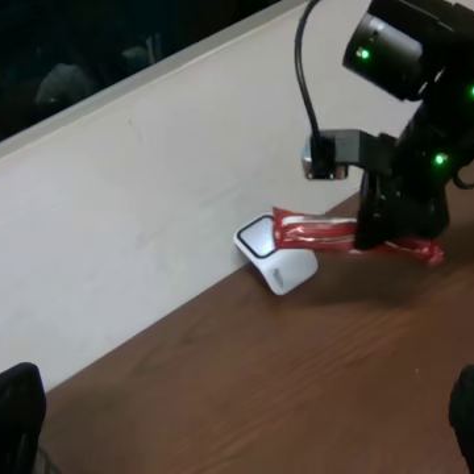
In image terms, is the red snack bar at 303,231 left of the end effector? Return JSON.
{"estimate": false}
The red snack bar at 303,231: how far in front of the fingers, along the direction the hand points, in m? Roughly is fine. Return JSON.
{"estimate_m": 0.35}
